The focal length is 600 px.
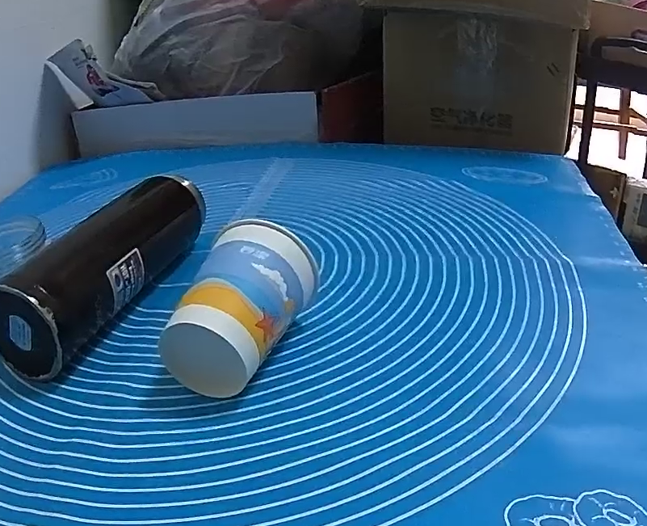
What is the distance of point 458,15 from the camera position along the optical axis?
28.45 inches

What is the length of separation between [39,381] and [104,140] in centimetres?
57.0

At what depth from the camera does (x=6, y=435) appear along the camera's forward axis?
30.1 centimetres

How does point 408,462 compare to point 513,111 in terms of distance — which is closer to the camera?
point 408,462

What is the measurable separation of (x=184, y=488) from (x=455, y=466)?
0.128m

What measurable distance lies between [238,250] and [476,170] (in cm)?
40.0

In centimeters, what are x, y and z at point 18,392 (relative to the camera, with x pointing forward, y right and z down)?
(33.7, -19.1, 7.2)

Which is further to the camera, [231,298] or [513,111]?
[513,111]

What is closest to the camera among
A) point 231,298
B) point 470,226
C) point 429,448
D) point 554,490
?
point 554,490

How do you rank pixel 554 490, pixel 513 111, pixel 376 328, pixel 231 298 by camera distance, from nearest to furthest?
pixel 554 490 → pixel 231 298 → pixel 376 328 → pixel 513 111

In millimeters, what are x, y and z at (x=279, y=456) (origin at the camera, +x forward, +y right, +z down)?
(276, -22, 92)

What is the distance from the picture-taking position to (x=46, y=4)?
30.31 inches

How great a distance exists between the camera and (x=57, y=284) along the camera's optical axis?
0.335m

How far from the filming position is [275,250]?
0.343m

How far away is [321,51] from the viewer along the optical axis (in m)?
0.834

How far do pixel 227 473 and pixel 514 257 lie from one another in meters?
0.292

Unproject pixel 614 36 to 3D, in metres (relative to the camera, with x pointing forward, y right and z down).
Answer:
(0.734, 0.391, -0.338)

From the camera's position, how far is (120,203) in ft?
1.400

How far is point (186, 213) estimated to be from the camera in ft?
1.506

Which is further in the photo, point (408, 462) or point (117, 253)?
point (117, 253)

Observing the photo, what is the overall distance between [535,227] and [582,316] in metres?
0.150

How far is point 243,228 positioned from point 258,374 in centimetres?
8.6

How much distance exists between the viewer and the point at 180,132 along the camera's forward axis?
2.616ft
